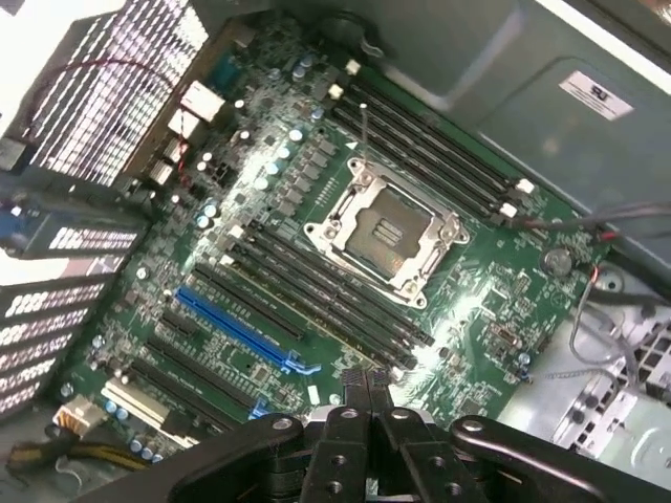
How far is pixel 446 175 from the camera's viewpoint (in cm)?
29.3

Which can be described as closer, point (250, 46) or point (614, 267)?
point (250, 46)

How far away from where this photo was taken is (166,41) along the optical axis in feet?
0.726

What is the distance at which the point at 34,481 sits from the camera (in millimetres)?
237

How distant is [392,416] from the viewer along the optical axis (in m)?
0.111

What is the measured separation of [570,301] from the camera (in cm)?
30.0

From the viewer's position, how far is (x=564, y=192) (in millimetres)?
291

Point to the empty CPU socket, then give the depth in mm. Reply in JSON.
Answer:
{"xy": [387, 233], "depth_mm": 295}

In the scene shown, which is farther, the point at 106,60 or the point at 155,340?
the point at 155,340

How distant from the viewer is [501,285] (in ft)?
0.980

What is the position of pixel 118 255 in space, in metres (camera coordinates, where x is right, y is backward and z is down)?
(-0.144, -0.275, -0.001)

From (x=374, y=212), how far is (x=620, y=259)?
0.197 metres

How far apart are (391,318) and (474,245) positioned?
0.080 meters

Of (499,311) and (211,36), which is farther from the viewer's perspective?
(499,311)

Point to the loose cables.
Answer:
[617,216]

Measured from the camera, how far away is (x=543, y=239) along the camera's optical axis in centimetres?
30.0

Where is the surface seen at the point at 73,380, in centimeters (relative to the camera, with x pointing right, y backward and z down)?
(-18.8, -29.4, 9.0)

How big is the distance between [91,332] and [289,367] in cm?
14.6

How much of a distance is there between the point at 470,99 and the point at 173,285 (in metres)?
0.237
